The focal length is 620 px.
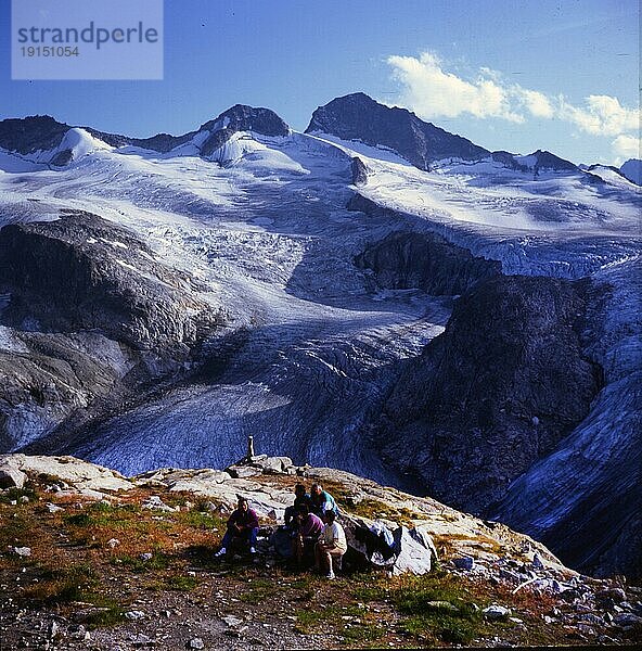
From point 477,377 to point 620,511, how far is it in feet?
77.9

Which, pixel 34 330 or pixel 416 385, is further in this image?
pixel 34 330

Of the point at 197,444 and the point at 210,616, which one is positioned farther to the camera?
the point at 197,444

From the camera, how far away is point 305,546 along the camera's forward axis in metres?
15.8

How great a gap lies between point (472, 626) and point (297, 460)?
133ft

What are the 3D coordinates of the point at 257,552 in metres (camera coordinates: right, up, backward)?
(-1.69, -6.04, -16.50)

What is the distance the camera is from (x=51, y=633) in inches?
423

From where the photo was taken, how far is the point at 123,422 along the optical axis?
5631 cm

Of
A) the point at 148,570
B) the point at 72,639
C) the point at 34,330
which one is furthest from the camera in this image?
the point at 34,330

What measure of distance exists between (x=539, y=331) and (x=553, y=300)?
452cm

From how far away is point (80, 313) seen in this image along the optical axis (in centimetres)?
7412

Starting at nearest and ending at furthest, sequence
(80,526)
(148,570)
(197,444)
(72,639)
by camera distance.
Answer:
(72,639), (148,570), (80,526), (197,444)

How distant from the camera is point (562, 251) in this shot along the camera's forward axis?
71812 millimetres

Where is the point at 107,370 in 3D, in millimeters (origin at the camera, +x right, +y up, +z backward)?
(-23048, -4868, -67125)

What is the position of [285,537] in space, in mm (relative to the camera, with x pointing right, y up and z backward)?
(-949, -5711, -16719)

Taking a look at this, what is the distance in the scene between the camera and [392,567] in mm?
15594

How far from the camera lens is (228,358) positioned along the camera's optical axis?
227ft

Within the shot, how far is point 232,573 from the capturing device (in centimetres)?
1509

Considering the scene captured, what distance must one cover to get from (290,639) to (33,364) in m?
57.2

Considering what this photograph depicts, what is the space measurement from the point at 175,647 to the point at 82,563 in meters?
5.15

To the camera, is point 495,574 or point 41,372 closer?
point 495,574

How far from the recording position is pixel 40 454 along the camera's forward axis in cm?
5288

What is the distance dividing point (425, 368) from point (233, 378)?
2002 centimetres
